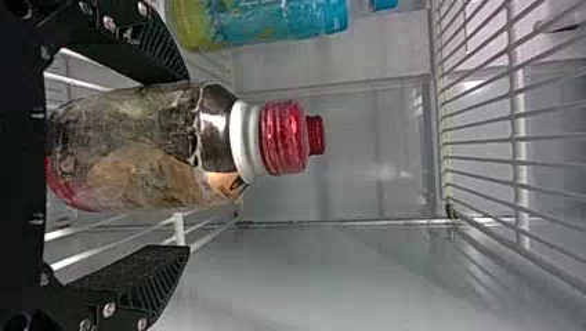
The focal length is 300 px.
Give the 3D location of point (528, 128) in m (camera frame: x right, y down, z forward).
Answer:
(0.298, -0.046, 0.384)

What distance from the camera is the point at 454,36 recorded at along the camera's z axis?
12.72 inches

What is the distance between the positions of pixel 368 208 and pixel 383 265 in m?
0.168

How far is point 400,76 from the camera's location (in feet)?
1.291

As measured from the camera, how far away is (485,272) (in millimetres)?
224

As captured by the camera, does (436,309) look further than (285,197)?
No

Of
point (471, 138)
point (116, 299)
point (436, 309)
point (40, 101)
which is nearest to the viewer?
point (40, 101)

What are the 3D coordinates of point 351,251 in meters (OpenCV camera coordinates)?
(0.052, 0.084, 0.288)

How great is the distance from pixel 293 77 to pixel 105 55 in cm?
30.1

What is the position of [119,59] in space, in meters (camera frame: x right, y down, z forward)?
(-0.083, -0.049, 0.140)

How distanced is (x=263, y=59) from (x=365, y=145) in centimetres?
18.6

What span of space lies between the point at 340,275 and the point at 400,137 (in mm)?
236

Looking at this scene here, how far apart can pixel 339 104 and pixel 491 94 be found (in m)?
0.195

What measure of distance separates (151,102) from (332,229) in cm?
28.2

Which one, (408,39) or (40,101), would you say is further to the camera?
(408,39)

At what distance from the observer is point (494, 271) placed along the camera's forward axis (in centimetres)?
22.5

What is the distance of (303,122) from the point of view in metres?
0.151

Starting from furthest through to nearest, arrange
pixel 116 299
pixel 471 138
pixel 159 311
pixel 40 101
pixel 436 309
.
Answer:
pixel 471 138 > pixel 436 309 > pixel 159 311 > pixel 116 299 > pixel 40 101

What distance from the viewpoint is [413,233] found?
338 mm

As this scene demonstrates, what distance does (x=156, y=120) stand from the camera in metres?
0.137

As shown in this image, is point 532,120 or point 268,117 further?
point 532,120

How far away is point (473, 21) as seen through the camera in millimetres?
365

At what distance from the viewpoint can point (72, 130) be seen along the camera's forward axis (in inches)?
5.65
